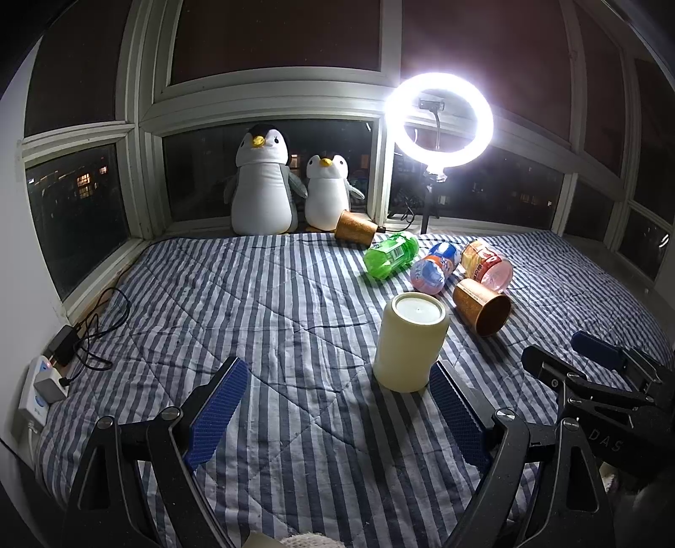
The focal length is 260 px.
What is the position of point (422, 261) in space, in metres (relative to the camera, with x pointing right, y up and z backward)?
(0.147, 0.046, -0.439)

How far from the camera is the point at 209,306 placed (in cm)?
39.6

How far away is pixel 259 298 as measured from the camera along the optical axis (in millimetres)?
424

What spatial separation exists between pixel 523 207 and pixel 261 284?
1.03 metres

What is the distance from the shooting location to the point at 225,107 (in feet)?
1.70

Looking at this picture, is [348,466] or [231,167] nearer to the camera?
[348,466]

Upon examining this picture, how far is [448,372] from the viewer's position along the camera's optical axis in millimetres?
101

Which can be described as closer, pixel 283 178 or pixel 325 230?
pixel 283 178

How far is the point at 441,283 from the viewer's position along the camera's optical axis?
429mm

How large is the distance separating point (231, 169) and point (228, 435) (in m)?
0.71

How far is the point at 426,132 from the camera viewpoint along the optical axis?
0.63 m

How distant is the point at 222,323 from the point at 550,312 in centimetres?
62.7

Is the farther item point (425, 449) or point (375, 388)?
point (375, 388)

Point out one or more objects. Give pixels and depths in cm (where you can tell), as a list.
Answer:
- red bottle [487,264]: 42.0 cm
- copper cup [483,306]: 33.2 cm
- cream cup [409,342]: 24.9 cm
- ring light [439,120]
- green bottle [390,256]: 46.6 cm
- orange-blue bottle [435,269]: 42.5 cm

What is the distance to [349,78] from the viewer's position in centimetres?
51.9

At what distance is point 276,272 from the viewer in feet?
1.64

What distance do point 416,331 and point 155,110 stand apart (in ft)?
2.75

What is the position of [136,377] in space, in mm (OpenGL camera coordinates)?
(-273, -121, -255)
